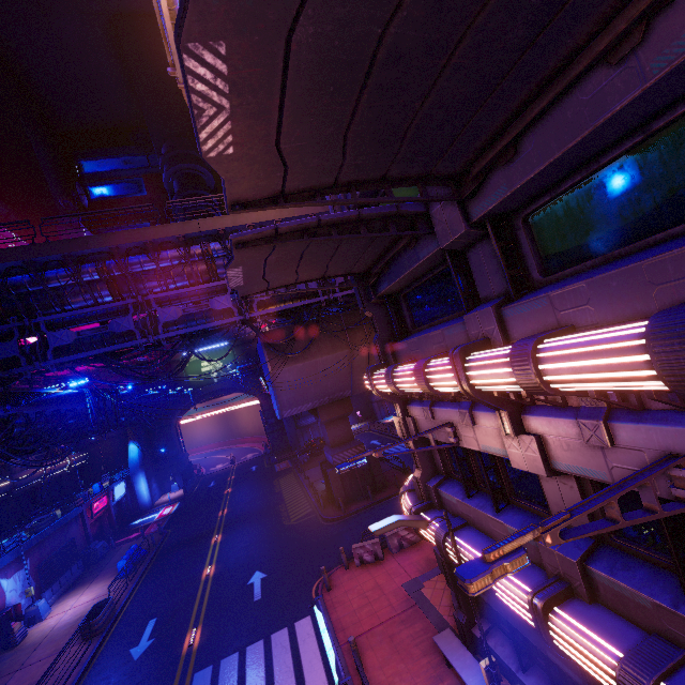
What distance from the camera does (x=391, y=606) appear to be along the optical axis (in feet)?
45.6

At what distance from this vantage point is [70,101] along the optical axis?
59938 mm

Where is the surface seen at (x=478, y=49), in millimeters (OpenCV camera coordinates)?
(1422, -3050, 3568)

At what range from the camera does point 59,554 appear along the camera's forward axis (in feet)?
84.5

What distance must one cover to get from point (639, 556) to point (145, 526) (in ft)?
140

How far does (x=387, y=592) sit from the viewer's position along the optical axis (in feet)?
48.4

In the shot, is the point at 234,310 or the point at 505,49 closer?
the point at 505,49

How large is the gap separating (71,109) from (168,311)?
7100 centimetres

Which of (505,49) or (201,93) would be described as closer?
(201,93)

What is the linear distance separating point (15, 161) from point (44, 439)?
186 ft

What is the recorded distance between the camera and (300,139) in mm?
4125

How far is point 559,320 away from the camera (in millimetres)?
5203

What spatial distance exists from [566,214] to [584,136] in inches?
54.6

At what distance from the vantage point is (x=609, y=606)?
18.8 ft

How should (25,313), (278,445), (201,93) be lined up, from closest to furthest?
(201,93), (25,313), (278,445)

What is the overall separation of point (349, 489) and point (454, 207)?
2357 cm

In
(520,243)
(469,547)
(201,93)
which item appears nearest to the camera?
(201,93)

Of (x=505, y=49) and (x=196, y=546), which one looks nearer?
(x=505, y=49)

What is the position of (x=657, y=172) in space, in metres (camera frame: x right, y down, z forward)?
(3.88, -2.09, 4.21)

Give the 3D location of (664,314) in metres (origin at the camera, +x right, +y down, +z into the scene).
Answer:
(3.10, -0.27, 3.30)

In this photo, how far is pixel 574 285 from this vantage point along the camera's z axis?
4836 millimetres

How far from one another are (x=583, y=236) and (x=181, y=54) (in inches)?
221

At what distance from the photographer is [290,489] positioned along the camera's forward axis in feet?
110
